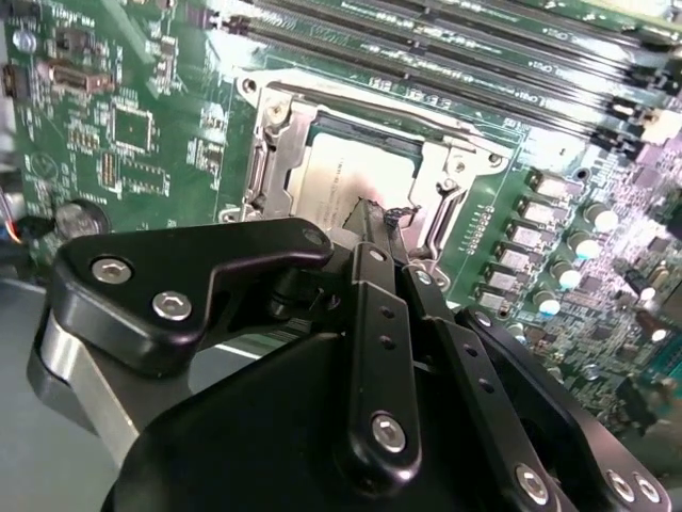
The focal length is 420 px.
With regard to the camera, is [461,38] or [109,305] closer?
[109,305]

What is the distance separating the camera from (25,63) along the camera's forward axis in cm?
16.1

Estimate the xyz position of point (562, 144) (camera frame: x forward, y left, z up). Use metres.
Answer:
(0.149, -0.079, 0.039)

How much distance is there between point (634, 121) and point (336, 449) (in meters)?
0.136

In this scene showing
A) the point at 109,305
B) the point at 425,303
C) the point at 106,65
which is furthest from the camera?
the point at 106,65

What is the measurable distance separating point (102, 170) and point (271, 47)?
91mm

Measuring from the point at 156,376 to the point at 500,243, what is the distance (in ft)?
0.459

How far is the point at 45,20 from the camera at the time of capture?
0.153 metres

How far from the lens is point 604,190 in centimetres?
15.5

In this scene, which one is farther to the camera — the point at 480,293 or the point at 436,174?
the point at 480,293

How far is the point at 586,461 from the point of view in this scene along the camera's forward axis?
8.0cm

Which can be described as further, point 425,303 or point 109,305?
point 425,303

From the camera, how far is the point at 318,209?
0.165 metres

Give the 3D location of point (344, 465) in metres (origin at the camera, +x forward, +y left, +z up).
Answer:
(0.061, -0.001, -0.031)

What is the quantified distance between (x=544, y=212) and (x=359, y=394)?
12.0 centimetres

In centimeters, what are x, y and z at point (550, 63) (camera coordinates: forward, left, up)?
(13.7, -6.9, 6.2)

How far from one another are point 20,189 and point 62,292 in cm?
16.1

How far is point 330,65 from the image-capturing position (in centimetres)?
14.6

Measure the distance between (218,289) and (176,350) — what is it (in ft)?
0.070

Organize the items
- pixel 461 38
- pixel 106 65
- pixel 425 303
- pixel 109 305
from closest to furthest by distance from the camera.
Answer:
pixel 109 305 < pixel 425 303 < pixel 461 38 < pixel 106 65

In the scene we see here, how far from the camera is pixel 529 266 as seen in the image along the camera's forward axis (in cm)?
17.2

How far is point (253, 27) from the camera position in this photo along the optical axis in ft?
0.472

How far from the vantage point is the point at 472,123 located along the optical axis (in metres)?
0.149
